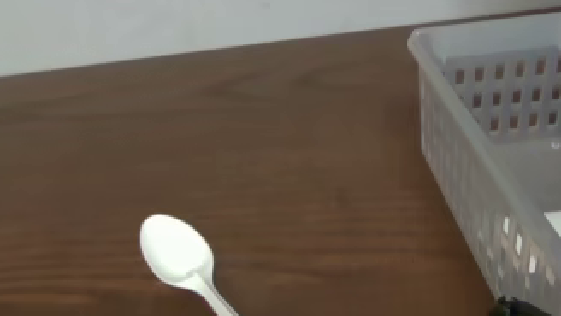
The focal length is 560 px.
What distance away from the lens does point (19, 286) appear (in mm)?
326

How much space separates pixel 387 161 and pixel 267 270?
0.436 ft

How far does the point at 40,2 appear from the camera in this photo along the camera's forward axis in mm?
540

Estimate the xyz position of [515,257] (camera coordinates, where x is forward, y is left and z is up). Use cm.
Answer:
(24.9, -9.8, -4.2)

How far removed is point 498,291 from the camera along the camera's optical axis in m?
0.296

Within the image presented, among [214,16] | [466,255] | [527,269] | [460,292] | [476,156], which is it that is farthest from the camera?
[214,16]

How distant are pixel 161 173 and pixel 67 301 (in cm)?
12.8

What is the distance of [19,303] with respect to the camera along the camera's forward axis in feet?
1.038

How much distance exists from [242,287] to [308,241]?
0.171ft

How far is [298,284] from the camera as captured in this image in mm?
319

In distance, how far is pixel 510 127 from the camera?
411 millimetres

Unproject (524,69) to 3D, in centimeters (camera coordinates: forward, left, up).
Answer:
(38.6, -16.1, 6.0)

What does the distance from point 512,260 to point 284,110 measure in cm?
25.9

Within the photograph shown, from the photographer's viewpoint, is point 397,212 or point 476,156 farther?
point 397,212

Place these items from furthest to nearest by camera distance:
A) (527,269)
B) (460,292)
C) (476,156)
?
(460,292)
(476,156)
(527,269)

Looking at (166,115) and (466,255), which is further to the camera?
(166,115)

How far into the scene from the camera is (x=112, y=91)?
53.3 cm

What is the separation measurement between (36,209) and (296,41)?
0.323 metres

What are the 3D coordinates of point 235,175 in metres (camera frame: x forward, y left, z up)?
(0.407, 0.034, -0.012)

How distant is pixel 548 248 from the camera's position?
21.0 centimetres

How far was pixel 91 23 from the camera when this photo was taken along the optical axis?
55.8 centimetres

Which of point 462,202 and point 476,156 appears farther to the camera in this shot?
point 462,202

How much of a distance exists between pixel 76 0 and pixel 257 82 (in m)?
0.208
